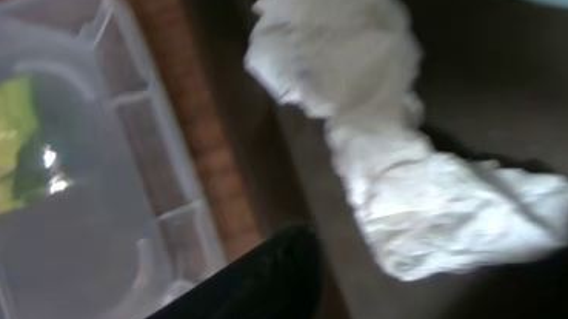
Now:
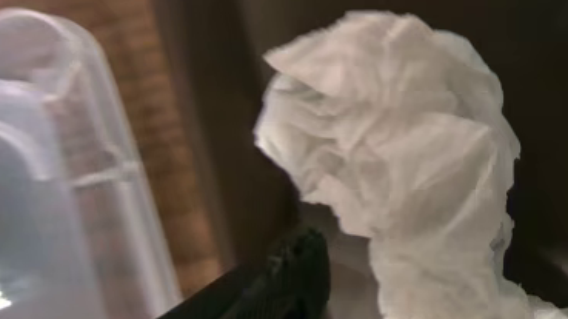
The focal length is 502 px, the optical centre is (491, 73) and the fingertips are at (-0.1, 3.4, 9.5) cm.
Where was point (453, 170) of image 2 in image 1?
[376, 63]
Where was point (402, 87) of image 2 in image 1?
[344, 15]
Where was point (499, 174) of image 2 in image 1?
[405, 65]
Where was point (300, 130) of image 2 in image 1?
[279, 51]
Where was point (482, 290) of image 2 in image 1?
[397, 138]
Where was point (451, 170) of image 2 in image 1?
[375, 63]
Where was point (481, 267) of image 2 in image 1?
[395, 125]
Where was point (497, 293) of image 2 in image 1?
[407, 140]
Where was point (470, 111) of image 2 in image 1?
[387, 28]
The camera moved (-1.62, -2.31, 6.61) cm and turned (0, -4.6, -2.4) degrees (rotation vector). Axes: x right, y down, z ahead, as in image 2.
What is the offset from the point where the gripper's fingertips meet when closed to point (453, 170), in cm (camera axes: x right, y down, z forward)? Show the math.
Same point in image 1: (376, 63)
Lens distortion: small
Without the rotation = (376, 63) rotated by (0, 4.6, 2.4) degrees = (418, 59)
Parallax in y = 59 − 170 = -111 px
Pixels from centre = 59 − 73 = -14 px
Depth = (focal length × move down − pixels from centre × move ahead) / parallax = (502 × (-2.31) − (-14) × 6.61) / (-111) = (-1159.62 − (-92.54)) / (-111) = -1067.08 / (-111) = 9.6 cm
Right of the camera = (x − centre x) × depth / focal length = (453 − 491) × 9.6 / 502 = -0.7 cm
Down from the camera = (y − centre y) × depth / focal length = (170 − 73) × 9.6 / 502 = 1.9 cm
Offset = (right, down, depth) − fingertips = (-0.7, 1.9, 9.6) − (-0.1, 3.4, 9.5) = (-0.6, -1.5, 0.1) cm
Is that point where the fingertips would close? maybe
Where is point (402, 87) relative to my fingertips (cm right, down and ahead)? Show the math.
Same point in image 1: (344, 15)
Lens distortion: small
Without the rotation = (344, 15) rotated by (0, 4.6, 2.4) degrees = (389, 11)
Parallax in y = 11 − 87 = -76 px
Pixels from centre = 11 − 73 = -62 px
Depth = (focal length × move down − pixels from centre × move ahead) / parallax = (502 × (-2.31) − (-62) × 6.61) / (-76) = (-1159.62 − (-409.82)) / (-76) = -749.8 / (-76) = 9.9 cm
Right of the camera = (x − centre x) × depth / focal length = (402 − 491) × 9.9 / 502 = -1.8 cm
Down from the camera = (y − centre y) × depth / focal length = (87 − 73) × 9.9 / 502 = 0.3 cm
Offset = (right, down, depth) − fingertips = (-1.8, 0.3, 9.9) − (-0.1, 3.4, 9.5) = (-1.7, -3.1, 0.4) cm
Is that point where the fingertips would close? no
